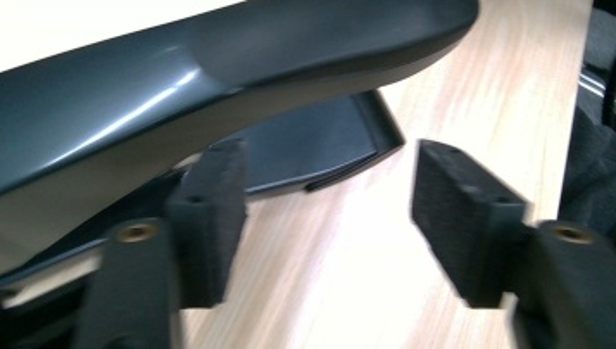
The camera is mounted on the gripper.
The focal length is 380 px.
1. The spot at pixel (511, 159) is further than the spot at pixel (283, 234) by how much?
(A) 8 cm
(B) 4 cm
(B) 4 cm
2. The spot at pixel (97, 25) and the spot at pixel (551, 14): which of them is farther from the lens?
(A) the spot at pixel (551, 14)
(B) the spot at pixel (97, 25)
(A) the spot at pixel (551, 14)
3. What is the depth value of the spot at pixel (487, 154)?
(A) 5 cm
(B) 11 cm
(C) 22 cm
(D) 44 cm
(C) 22 cm
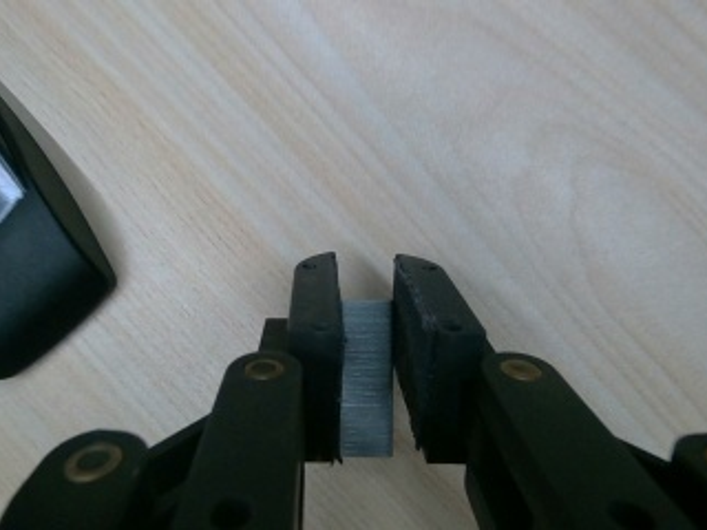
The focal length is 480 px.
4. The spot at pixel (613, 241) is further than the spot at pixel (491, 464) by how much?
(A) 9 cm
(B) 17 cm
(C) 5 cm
(C) 5 cm
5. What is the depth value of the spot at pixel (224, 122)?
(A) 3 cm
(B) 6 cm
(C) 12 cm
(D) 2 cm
(C) 12 cm
